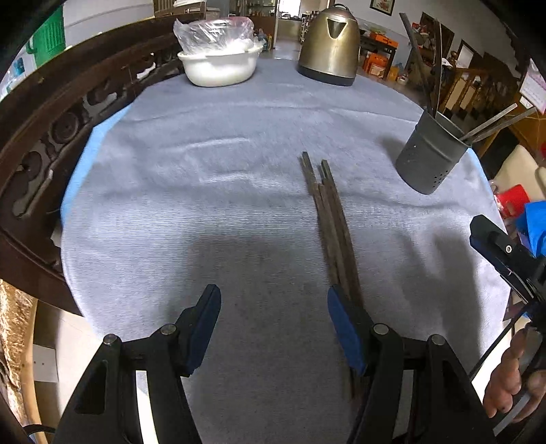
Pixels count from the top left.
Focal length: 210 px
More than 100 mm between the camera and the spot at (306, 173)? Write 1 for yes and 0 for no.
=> 1
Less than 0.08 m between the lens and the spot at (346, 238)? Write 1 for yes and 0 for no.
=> 0
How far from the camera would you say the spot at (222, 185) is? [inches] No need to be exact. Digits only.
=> 8
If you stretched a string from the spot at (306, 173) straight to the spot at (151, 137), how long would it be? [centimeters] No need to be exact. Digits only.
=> 22
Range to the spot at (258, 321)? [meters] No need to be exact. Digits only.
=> 0.14
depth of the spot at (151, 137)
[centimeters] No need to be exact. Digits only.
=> 24
